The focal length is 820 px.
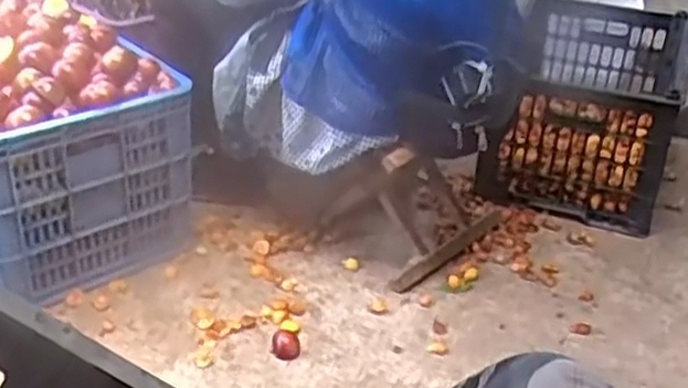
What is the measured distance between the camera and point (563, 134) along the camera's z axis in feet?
5.52

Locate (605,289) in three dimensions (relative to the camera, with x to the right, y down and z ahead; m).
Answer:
(0.474, 0.172, 1.482)

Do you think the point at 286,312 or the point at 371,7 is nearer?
the point at 371,7

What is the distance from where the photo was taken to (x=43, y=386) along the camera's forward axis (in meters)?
0.45

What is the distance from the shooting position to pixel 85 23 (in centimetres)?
141.0

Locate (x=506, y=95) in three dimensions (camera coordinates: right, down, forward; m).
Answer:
(0.240, -0.146, 1.211)

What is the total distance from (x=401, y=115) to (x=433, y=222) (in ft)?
1.29

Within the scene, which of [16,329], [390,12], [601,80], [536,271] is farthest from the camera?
[601,80]

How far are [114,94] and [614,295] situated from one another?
92.8 cm

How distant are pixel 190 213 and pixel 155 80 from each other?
283 millimetres

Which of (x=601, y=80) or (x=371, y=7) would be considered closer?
(x=371, y=7)

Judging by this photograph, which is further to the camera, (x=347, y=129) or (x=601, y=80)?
(x=601, y=80)

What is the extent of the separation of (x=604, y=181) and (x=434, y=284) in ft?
1.57

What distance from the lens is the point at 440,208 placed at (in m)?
1.63

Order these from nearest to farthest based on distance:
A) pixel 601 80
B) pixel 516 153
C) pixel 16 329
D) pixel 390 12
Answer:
pixel 16 329
pixel 390 12
pixel 516 153
pixel 601 80

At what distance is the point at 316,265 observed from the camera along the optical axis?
146.2cm

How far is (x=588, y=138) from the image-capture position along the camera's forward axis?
5.531ft

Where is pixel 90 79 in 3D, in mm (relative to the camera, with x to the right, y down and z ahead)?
(-392, -178, 1264)

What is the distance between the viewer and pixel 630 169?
1.65 meters

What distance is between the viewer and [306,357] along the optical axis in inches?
48.94

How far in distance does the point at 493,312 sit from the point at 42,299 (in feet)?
2.42

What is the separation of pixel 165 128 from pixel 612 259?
866mm

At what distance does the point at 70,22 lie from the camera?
1371mm
